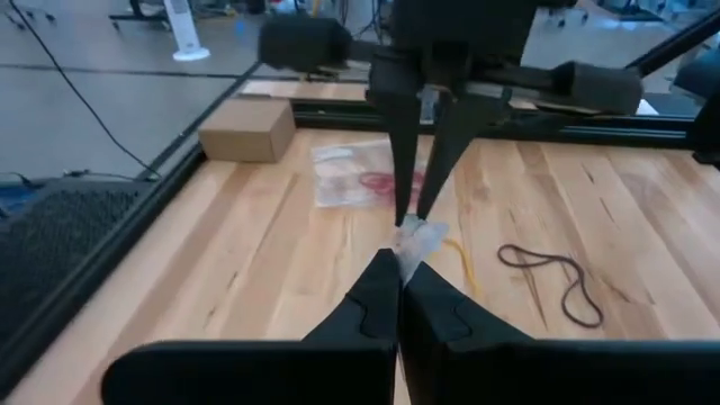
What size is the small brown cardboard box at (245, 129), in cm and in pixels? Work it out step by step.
True size ≈ 13.5 cm
Edges: (200, 128), (294, 131)
Size in the image = sqrt((294 - 200)^2 + (131 - 128)^2) = 94 px
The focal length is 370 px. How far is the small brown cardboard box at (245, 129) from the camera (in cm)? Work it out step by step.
Depth = focal length * true size / size in the image = 370 * 13.5 / 94 = 53.1 cm
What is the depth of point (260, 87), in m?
0.733
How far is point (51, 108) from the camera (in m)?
2.504
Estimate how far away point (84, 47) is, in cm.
345.9
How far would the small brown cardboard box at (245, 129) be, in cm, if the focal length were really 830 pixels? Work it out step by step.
Depth = focal length * true size / size in the image = 830 * 13.5 / 94 = 119.2 cm
